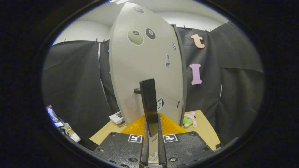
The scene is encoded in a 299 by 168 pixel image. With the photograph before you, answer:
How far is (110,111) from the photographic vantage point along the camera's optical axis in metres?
1.07

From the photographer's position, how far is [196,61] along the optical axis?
2.948ft

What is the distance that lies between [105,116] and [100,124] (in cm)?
20.2

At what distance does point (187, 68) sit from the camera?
37.75 inches

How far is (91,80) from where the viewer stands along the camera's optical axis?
0.88 m

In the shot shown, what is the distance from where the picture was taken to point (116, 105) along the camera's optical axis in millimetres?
1093

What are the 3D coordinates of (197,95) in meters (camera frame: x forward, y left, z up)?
(1.009, -0.692, -0.143)

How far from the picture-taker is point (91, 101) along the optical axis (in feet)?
2.84

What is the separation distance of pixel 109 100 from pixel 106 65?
2.087 feet

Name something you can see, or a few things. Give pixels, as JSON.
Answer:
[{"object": "plush toy", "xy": [190, 119]}, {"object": "door handle", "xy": [149, 105]}, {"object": "cabinet door", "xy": [142, 70]}, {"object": "tan table", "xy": [205, 130]}]

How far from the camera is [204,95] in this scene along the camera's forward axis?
97.8cm

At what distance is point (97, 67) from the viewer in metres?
0.95

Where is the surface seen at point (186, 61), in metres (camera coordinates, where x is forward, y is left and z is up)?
(0.939, -0.482, 0.411)

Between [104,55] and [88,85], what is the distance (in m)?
0.60

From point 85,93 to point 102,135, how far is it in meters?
0.73
